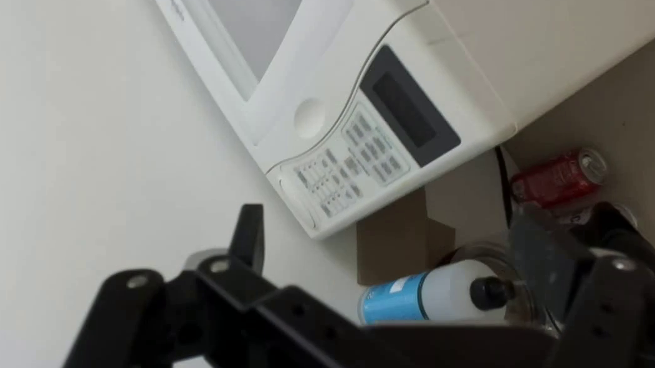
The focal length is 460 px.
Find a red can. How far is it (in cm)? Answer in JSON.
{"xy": [551, 182], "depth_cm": 62.6}
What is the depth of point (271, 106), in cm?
45.0
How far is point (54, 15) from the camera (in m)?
0.526
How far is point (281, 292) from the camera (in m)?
0.096
